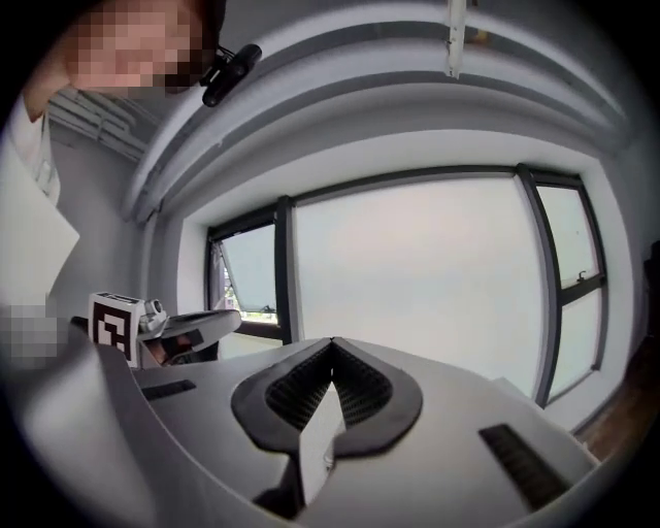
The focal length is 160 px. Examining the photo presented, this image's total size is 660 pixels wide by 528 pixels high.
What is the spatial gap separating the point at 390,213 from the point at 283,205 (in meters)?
0.688

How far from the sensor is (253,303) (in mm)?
1302

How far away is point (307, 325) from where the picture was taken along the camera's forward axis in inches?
36.06

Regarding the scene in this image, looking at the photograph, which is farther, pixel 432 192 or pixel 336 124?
pixel 432 192

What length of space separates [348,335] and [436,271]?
0.597m

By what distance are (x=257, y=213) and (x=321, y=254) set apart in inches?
23.97

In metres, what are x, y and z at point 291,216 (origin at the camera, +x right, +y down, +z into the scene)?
(-0.272, -0.315, 1.005)

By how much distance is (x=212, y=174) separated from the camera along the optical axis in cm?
92.1

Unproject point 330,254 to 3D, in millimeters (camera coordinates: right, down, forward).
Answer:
(-7, -52, 929)

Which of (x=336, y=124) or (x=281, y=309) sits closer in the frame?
(x=336, y=124)

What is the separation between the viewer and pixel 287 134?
0.733m

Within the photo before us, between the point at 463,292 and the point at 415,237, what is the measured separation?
0.396m

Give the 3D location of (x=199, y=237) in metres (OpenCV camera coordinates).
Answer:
(-1.231, -0.234, 1.186)

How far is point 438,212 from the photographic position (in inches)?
29.95

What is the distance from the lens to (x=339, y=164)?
0.736 metres

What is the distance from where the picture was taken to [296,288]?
95.1 cm

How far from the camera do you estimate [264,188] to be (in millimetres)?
863

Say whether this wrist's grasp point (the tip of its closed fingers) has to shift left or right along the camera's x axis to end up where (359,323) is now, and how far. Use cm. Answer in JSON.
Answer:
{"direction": "right", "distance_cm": 16.0}

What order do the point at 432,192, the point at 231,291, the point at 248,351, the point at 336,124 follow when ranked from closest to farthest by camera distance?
the point at 336,124 < the point at 432,192 < the point at 248,351 < the point at 231,291

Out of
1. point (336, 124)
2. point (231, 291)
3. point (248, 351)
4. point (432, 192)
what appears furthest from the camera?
point (231, 291)

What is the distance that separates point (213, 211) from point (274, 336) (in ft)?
3.406

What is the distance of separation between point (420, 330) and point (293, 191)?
111.4cm

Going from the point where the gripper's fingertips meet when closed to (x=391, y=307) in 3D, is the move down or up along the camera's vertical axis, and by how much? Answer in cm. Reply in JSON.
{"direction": "down", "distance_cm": 18.7}

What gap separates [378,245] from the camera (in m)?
0.847

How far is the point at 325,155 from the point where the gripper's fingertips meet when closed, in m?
0.794

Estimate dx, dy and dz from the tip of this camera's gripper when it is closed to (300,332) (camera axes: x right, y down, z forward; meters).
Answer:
(-0.186, 0.382, 0.805)

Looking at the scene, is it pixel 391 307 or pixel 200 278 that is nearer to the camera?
pixel 391 307
